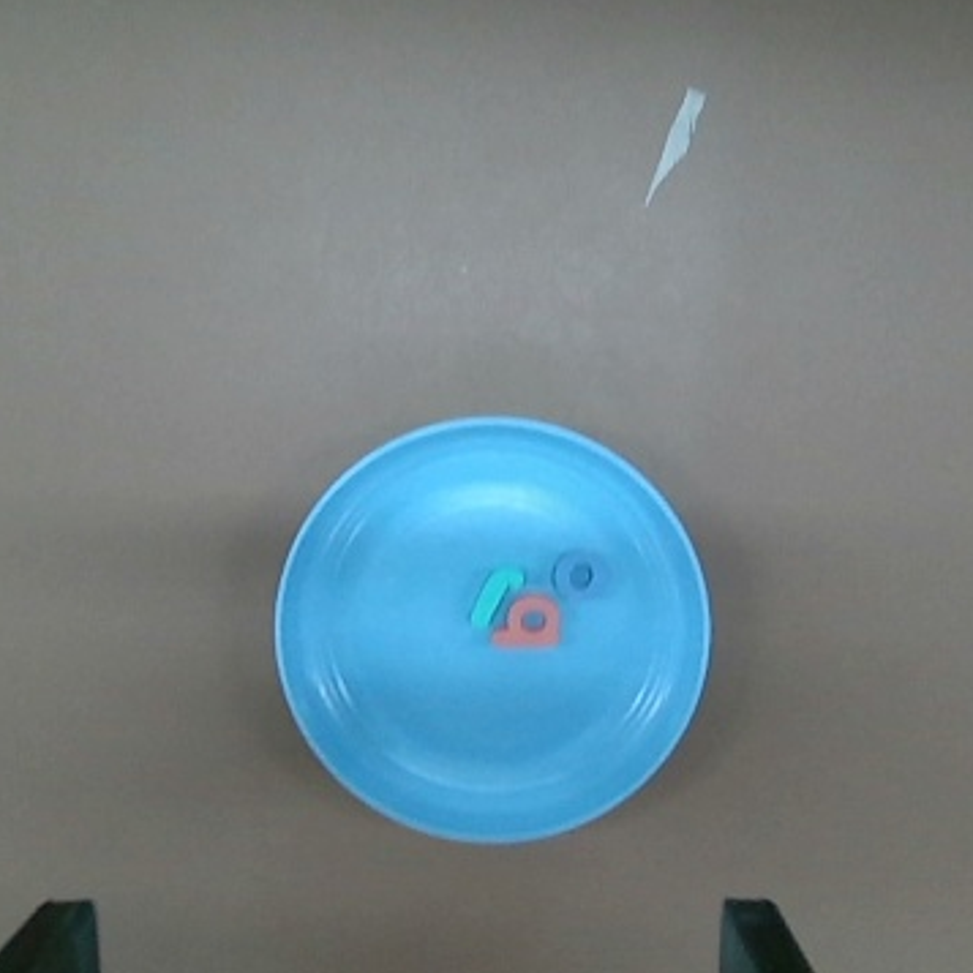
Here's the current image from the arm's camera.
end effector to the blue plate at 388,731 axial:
0.34 metres.
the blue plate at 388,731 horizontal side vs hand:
Left.
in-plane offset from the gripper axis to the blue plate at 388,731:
Left by 0.03 metres, down by 0.07 metres.
